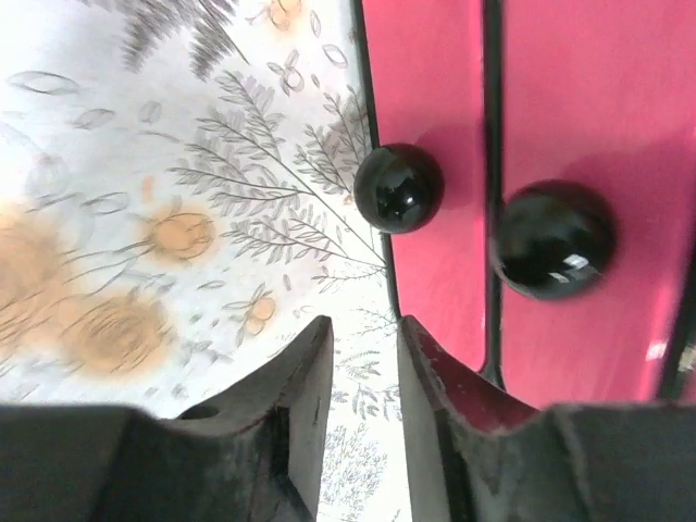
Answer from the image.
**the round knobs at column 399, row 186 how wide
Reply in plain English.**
The round knobs at column 399, row 186 have a width of 2.9 centimeters.

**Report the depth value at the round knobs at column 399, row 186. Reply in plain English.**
The distance from the camera to the round knobs at column 399, row 186 comes out to 14.9 centimeters.

